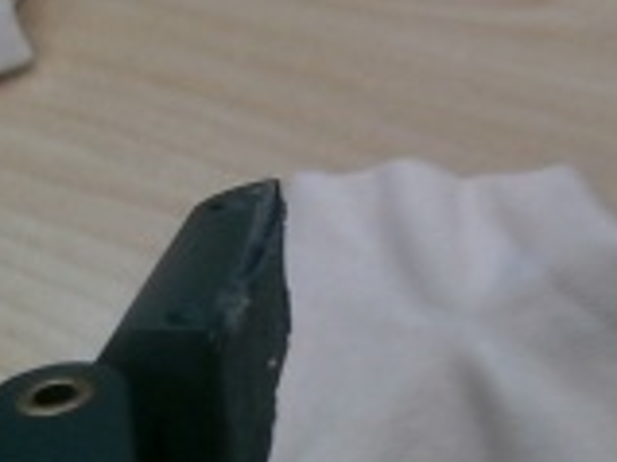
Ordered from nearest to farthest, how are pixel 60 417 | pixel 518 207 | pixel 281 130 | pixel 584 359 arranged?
pixel 60 417 < pixel 584 359 < pixel 518 207 < pixel 281 130

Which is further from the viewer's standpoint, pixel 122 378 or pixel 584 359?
pixel 584 359

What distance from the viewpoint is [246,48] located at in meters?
0.229

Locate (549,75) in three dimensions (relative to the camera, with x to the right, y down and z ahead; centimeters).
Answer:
(6.0, -3.9, 20.4)

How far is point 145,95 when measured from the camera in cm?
22.5

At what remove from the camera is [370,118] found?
8.10 inches

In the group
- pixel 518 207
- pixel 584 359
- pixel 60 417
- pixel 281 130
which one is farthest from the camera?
pixel 281 130

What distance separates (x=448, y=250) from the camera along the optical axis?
0.591 feet

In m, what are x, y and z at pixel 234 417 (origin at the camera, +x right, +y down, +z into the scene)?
(-0.006, 0.016, 0.076)

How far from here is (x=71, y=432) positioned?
0.216 ft

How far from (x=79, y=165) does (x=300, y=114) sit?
0.056m

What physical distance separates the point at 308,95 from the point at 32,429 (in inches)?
6.19

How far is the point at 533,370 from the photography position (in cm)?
16.1

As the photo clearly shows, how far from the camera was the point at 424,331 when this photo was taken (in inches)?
6.70

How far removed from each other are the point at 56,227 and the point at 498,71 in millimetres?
113

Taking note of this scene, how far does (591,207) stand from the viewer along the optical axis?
0.588 ft

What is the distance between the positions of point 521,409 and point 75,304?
0.321 feet

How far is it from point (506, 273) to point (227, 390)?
0.368 feet

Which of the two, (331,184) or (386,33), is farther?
(386,33)

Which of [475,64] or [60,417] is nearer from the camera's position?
[60,417]

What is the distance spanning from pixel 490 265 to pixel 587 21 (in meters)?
0.079

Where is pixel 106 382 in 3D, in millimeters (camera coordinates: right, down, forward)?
(-16, 12, 71)

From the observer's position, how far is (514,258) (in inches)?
6.92
